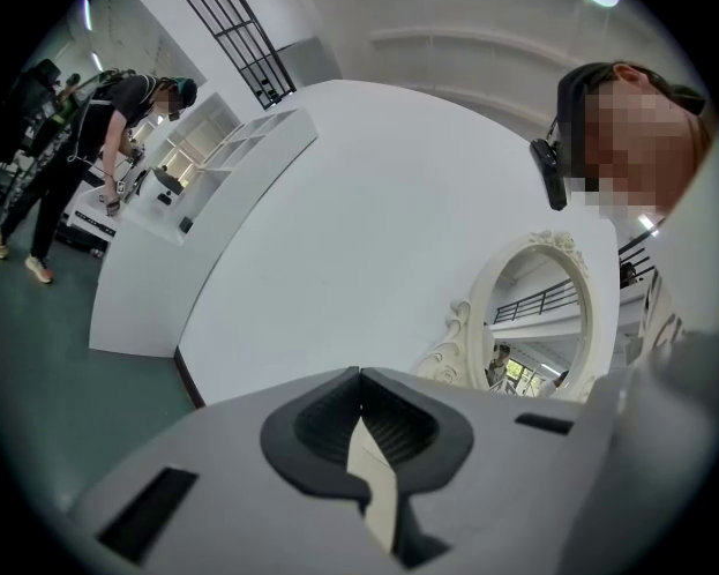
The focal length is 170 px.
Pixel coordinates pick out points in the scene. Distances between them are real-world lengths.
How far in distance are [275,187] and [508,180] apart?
4.334ft

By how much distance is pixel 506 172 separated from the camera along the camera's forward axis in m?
0.595

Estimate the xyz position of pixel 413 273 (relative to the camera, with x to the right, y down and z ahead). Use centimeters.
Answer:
(18.9, -5.0, 58.8)

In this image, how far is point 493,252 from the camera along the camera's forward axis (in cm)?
52.1

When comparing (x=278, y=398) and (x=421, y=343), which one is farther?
(x=421, y=343)

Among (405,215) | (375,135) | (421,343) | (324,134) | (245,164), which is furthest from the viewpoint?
(324,134)

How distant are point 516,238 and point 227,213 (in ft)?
4.710

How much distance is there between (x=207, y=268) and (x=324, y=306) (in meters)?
0.888

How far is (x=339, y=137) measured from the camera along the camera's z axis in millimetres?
981

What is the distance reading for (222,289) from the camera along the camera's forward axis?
84.7cm

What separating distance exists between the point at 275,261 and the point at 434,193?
2.594 ft

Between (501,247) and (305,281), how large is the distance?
0.765m

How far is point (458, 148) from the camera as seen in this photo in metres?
0.703

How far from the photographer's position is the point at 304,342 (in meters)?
0.625

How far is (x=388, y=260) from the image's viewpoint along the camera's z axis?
0.628 metres

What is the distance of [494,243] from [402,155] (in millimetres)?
653

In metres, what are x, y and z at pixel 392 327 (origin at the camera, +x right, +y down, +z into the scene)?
(0.109, 0.131, 0.555)

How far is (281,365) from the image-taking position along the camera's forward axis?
0.626m

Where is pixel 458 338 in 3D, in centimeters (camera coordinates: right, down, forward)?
(29.0, 15.2, 45.9)

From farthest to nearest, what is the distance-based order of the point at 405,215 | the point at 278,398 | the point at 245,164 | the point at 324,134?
1. the point at 324,134
2. the point at 245,164
3. the point at 405,215
4. the point at 278,398

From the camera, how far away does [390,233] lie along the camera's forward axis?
0.657m

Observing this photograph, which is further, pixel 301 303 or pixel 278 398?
pixel 301 303

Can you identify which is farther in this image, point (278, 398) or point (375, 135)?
point (375, 135)
